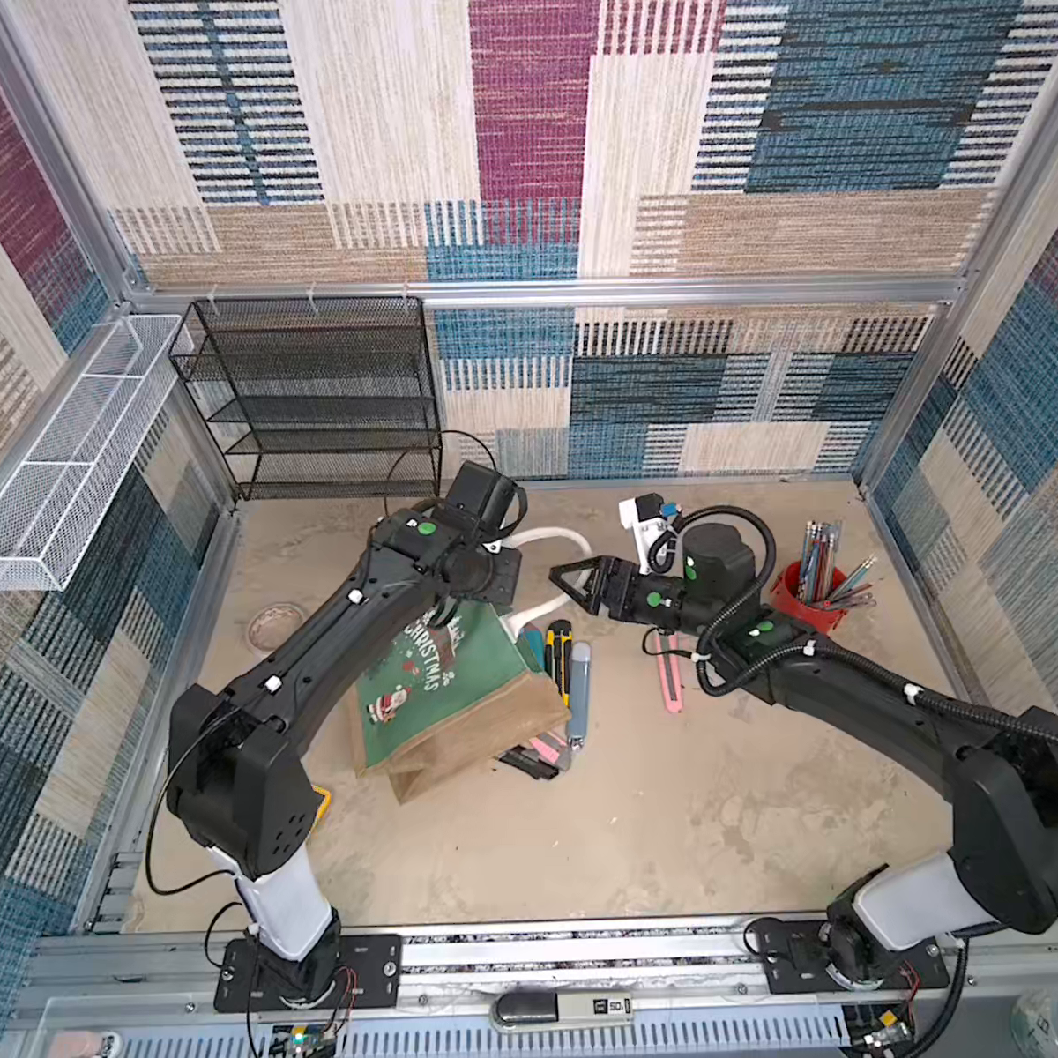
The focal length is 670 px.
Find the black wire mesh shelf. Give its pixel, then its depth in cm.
(288, 396), 112.5 cm
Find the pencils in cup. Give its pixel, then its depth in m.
(819, 541), 0.948 m
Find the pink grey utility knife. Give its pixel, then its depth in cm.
(561, 755), 89.9 cm
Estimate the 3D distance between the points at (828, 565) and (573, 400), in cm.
48.4
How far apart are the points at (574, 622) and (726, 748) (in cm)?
28.4
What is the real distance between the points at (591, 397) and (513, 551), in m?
0.475
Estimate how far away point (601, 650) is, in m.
1.014
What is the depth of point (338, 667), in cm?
50.1
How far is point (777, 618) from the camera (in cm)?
65.8
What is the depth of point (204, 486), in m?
1.207
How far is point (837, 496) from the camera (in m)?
1.214
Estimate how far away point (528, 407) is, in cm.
115.2
